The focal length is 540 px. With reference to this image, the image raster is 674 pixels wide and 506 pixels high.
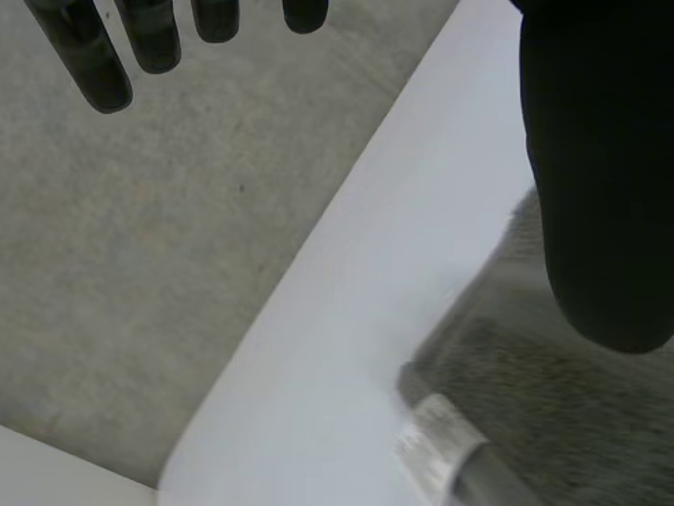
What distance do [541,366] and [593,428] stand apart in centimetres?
4.1

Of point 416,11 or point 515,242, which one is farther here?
point 416,11

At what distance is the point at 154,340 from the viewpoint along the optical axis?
627 millimetres

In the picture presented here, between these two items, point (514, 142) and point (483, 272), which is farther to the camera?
point (514, 142)

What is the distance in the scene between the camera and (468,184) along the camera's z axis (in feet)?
1.35

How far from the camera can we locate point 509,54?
477mm

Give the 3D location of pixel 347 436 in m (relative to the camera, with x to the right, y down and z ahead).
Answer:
(0.007, 0.122, 0.361)

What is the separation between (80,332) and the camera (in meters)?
0.60

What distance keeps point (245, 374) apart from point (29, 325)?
243 mm

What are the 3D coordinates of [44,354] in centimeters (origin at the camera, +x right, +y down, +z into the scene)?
(-32.5, 11.2, 59.0)

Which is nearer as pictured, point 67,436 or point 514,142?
point 514,142

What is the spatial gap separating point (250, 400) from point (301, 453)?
0.480ft

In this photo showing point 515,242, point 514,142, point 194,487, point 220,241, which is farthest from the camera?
point 220,241

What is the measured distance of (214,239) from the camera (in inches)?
24.85

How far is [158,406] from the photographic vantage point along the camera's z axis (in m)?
0.64

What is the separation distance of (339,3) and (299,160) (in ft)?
0.63

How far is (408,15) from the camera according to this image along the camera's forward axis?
0.66 meters

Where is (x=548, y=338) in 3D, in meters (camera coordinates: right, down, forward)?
(0.095, 0.039, 0.247)

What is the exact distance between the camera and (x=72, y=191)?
0.57m

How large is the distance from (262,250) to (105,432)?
0.28 m

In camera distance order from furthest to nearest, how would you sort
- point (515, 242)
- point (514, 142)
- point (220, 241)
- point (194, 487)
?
point (220, 241) → point (194, 487) → point (514, 142) → point (515, 242)

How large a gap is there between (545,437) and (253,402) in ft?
1.18

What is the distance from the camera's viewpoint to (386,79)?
0.67 meters
